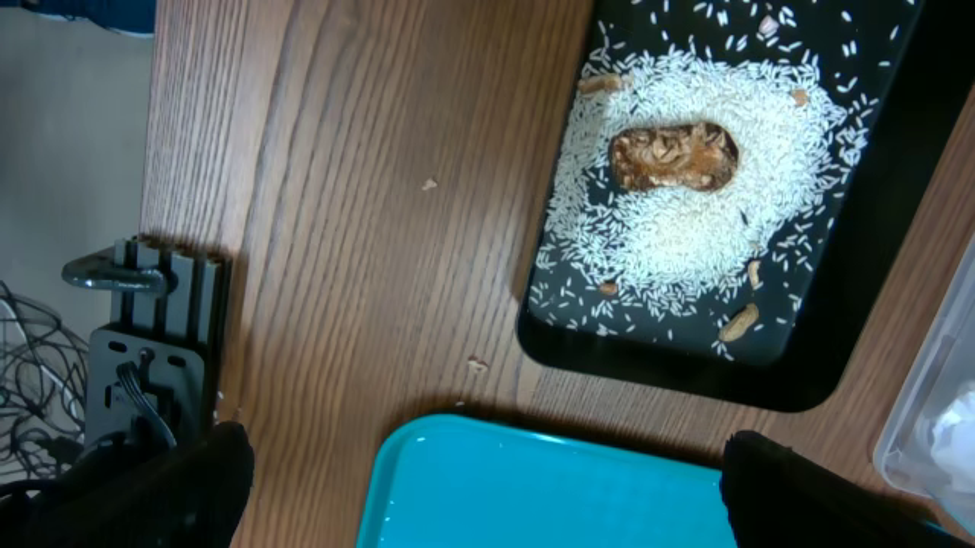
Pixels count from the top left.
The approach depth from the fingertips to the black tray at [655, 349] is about 7.4 in.
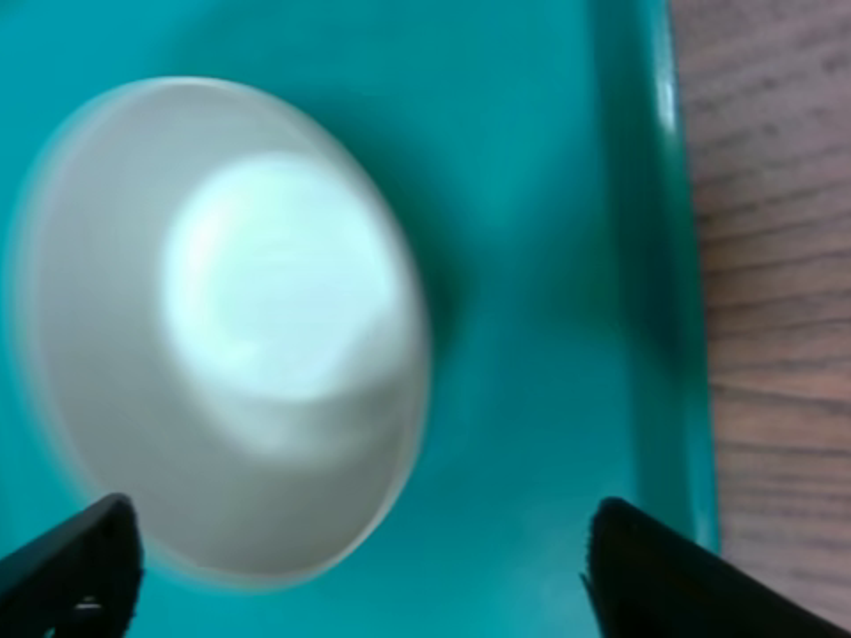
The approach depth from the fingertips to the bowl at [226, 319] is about 3.2 in.
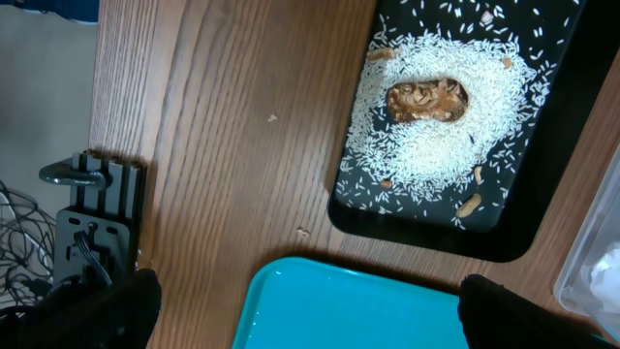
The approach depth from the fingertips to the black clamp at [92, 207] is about 7.1 in.
